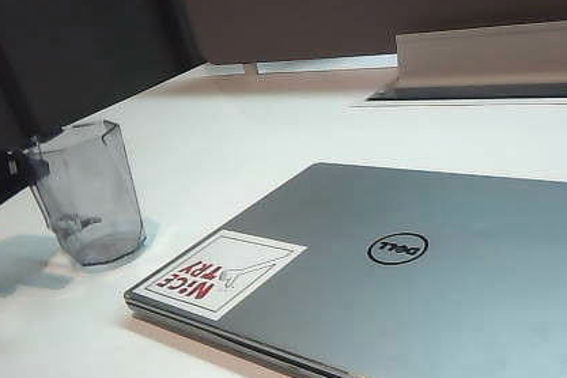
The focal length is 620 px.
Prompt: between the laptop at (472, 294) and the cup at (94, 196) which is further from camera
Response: The cup is more distant.

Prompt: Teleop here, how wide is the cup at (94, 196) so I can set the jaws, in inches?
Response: About 3.0 in across.

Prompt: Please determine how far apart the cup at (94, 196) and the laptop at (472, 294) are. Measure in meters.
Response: It comes to 0.310 m.

